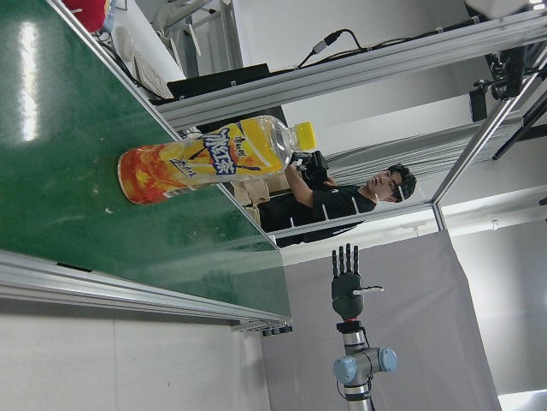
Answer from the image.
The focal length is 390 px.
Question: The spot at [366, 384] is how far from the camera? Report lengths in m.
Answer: 1.245 m

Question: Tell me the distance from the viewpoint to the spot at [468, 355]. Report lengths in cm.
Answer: 164.2 cm

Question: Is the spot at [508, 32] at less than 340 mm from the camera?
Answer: no

